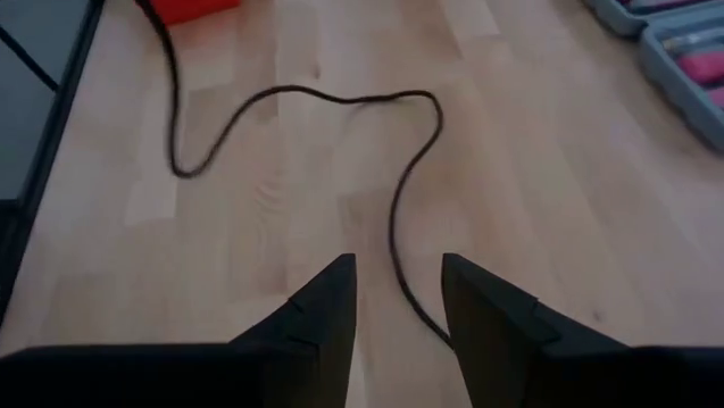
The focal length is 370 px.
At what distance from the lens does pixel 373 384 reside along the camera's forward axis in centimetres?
21.6

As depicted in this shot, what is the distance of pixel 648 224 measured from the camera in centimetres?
24.5

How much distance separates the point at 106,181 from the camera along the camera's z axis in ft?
1.026

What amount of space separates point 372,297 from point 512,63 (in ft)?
0.802

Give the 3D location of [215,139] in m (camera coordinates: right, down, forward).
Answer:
(-0.128, -0.057, 0.323)

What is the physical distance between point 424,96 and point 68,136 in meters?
0.332

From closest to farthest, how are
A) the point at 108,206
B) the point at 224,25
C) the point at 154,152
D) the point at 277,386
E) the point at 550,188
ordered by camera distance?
1. the point at 277,386
2. the point at 550,188
3. the point at 108,206
4. the point at 154,152
5. the point at 224,25

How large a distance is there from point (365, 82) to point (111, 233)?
245 millimetres

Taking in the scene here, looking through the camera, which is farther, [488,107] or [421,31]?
[421,31]

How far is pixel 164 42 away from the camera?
0.398 metres

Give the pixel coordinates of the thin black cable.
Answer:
(392, 216)

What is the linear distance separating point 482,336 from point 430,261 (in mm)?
174

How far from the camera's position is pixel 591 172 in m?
0.268

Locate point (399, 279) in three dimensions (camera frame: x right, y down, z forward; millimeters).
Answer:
(25, 50, 244)

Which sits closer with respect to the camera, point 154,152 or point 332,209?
point 332,209

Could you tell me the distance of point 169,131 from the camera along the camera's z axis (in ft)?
1.095

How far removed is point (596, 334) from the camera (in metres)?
0.060

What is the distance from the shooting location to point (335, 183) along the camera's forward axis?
0.287m
